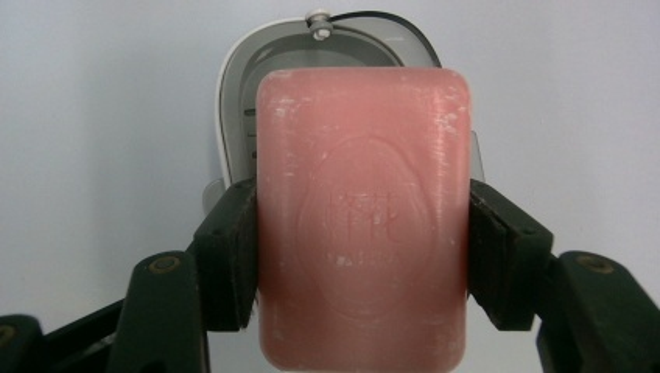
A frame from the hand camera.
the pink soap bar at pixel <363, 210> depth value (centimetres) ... 7.9
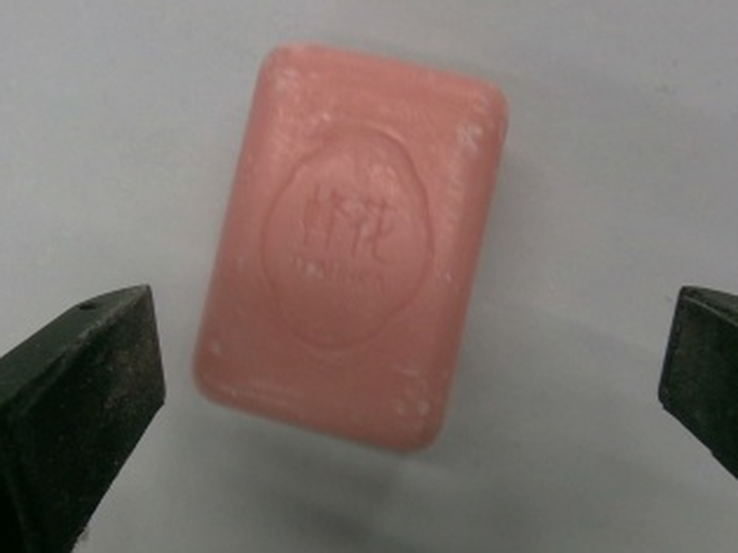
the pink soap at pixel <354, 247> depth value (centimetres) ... 9.7
